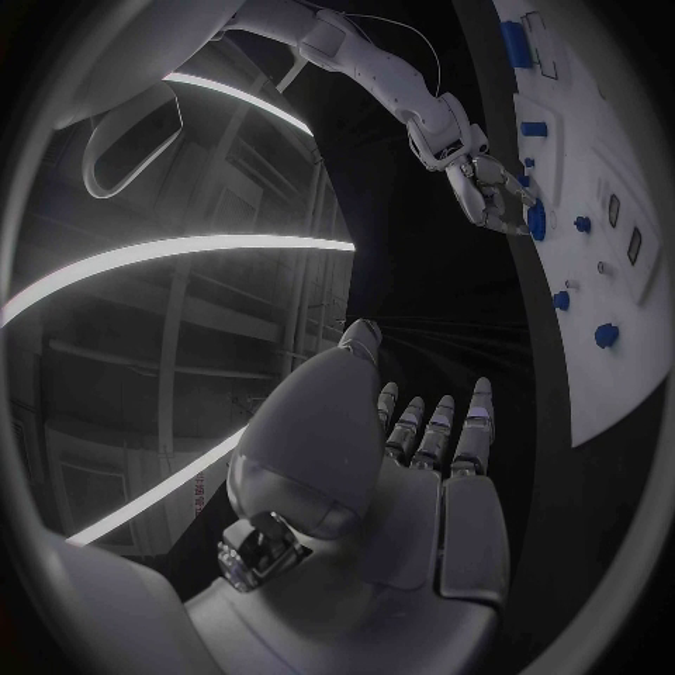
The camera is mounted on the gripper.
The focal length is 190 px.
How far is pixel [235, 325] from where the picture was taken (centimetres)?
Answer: 196
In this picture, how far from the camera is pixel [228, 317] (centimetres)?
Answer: 190
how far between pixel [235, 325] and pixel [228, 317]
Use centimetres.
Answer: 11
